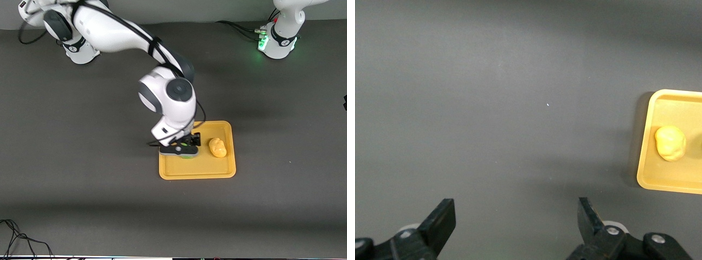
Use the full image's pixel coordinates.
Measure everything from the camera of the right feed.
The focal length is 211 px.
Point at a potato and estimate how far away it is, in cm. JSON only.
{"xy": [670, 143], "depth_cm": 52.7}
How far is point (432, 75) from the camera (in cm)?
56.5
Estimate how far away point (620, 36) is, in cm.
53.1
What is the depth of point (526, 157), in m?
0.59
